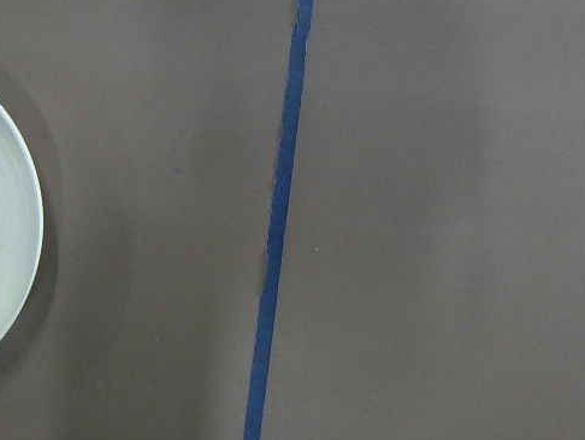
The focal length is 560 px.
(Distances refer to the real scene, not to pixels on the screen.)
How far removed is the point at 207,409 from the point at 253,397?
28 millimetres

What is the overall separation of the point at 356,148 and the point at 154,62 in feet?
0.430

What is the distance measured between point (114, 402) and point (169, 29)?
22.5 centimetres

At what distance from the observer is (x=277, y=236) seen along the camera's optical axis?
0.333 metres

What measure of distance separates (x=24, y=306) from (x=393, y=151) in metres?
0.241

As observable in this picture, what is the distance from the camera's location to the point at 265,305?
1.099 feet

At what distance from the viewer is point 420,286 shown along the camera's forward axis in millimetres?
335

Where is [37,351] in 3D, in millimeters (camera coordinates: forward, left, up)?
(338, 154, -79)

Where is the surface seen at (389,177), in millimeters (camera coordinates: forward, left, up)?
(331, -58, 25)

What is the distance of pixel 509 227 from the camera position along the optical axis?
33.3 centimetres

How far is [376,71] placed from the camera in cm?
32.7

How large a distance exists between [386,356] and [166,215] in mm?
156

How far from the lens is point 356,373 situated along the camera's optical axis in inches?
13.28

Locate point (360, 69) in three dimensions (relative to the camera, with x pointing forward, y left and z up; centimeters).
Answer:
(32.7, -4.0, 8.9)

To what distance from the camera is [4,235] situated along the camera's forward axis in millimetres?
327

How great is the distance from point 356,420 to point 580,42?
0.260 m

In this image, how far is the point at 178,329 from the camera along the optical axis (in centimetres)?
33.6

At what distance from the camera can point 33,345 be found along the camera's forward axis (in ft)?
1.109

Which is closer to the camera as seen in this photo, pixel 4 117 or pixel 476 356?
pixel 4 117
